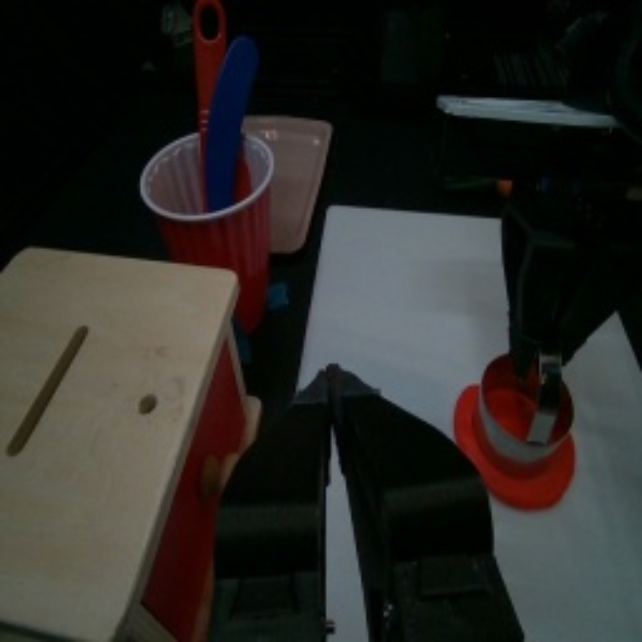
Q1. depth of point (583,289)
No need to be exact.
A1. ~20cm

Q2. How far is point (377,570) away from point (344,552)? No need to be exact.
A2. ~15cm

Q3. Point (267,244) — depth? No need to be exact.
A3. ~31cm

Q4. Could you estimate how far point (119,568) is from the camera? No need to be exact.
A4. ~14cm

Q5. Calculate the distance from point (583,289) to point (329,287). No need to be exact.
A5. ~21cm

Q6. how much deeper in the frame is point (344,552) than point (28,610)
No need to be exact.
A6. ~10cm

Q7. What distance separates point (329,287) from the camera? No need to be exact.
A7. ~36cm

